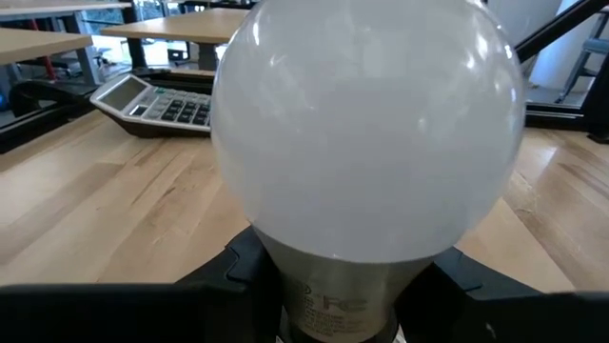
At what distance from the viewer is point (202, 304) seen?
0.124 feet

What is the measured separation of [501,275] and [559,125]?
1.458 ft

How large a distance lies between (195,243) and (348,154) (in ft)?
0.524

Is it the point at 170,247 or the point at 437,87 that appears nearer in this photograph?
the point at 437,87

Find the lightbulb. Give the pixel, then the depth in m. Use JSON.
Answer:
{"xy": [366, 133], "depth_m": 0.047}

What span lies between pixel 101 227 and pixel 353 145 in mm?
197

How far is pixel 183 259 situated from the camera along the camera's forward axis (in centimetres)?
17.3

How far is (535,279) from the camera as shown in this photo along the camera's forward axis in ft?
0.587

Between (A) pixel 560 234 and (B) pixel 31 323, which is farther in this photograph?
(A) pixel 560 234

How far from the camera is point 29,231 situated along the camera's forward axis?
0.180 m

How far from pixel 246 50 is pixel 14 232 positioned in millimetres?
210

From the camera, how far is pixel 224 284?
5.9 cm

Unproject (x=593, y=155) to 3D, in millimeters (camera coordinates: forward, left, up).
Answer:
(320, -301, 20)

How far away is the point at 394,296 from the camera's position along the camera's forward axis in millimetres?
71

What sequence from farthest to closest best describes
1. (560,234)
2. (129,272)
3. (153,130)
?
(153,130) → (560,234) → (129,272)

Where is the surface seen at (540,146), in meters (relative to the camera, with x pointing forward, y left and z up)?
(0.330, -0.254, 0.031)

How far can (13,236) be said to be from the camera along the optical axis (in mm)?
176

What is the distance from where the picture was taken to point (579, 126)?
1.286ft
